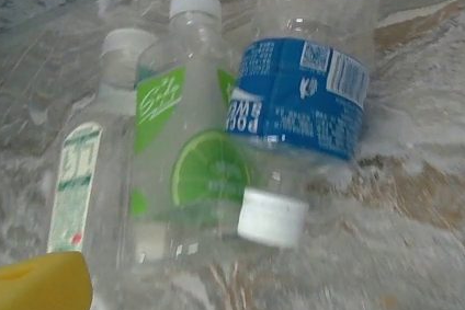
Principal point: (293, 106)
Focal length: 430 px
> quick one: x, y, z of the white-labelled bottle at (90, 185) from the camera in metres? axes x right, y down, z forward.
-0.107, 0.042, 0.224
